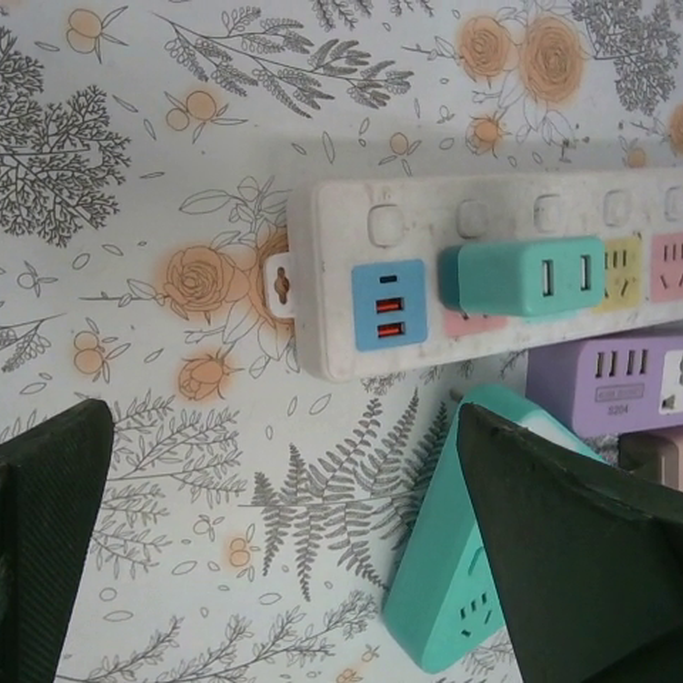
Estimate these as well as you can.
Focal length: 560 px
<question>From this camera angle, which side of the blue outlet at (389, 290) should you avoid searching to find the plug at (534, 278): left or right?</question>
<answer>left</answer>
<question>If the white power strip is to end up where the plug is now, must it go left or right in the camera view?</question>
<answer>right</answer>
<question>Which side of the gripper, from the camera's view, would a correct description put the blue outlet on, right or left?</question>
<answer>right</answer>
